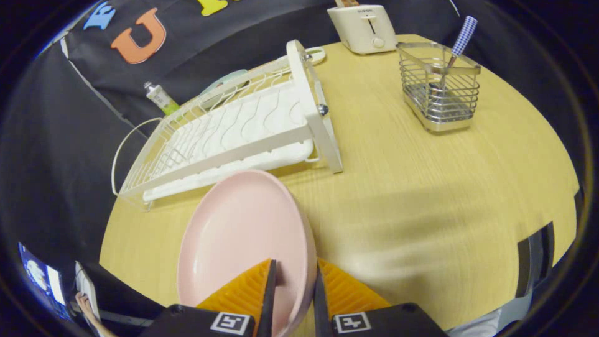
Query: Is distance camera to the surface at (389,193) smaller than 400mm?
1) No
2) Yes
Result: 2)
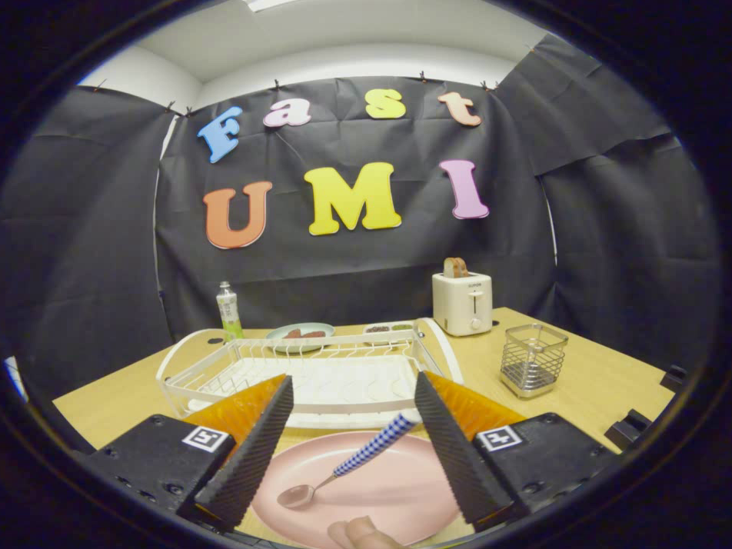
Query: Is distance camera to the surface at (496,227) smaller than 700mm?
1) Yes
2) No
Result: 2)
